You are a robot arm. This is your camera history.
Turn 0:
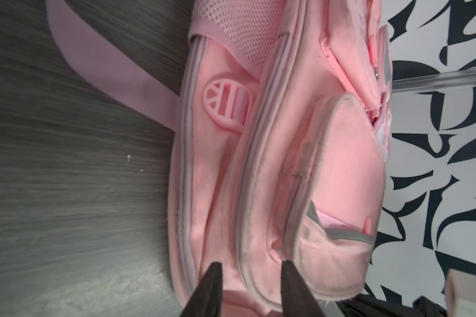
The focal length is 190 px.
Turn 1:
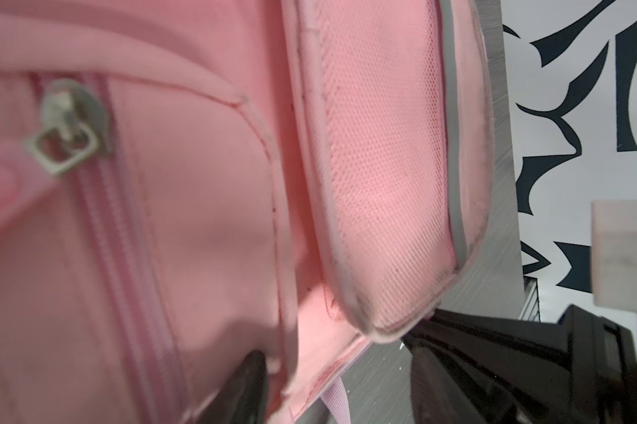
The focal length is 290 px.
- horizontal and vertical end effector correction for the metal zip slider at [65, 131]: left by 5.2 cm / up by 7.4 cm
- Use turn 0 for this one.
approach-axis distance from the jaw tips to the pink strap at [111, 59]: 8.0 cm
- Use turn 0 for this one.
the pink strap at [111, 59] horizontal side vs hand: left
